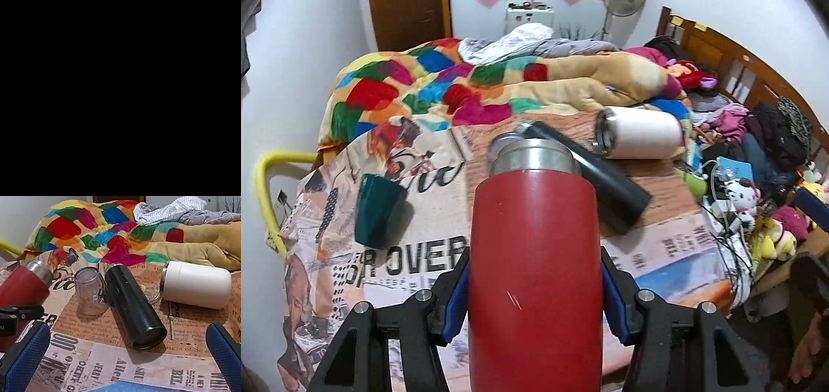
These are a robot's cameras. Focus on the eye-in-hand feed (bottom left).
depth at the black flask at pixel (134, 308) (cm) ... 32.1
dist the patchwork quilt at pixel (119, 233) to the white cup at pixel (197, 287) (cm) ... 61.1
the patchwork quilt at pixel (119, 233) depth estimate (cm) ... 85.1
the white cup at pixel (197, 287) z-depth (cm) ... 32.7
